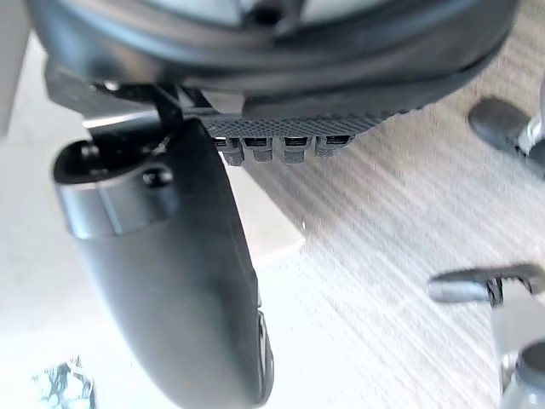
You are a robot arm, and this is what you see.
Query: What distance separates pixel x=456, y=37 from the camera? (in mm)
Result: 44 mm
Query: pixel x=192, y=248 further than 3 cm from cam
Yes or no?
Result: yes
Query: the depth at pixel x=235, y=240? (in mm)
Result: 63 mm
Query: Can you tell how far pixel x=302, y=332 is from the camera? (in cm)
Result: 75.1 cm
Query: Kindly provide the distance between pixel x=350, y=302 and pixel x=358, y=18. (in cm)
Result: 70.8 cm
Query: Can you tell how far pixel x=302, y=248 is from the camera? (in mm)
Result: 726 mm
